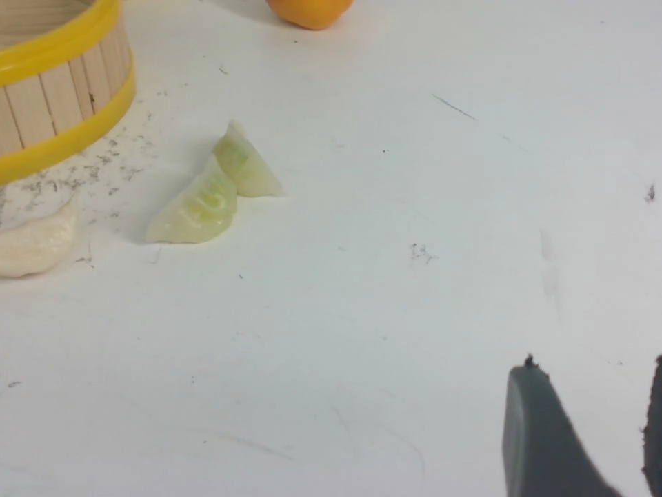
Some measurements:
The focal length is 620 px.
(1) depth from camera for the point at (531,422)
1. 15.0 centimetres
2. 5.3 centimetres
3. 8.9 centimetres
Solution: 3
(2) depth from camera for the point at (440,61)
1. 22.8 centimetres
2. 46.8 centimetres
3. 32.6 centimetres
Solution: 2
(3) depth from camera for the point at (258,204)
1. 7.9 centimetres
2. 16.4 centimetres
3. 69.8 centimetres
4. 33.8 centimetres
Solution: 4
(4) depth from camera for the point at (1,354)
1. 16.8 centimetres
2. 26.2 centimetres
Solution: 2
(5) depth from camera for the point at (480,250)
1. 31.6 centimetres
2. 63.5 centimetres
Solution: 1
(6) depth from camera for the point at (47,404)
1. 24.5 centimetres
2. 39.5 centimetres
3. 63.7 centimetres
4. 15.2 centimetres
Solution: 1
